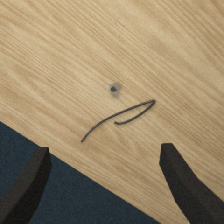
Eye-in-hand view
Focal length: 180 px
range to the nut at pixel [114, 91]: 39.3cm
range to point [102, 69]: 38.2cm
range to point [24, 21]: 35.5cm
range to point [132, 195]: 51.7cm
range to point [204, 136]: 42.9cm
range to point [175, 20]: 33.8cm
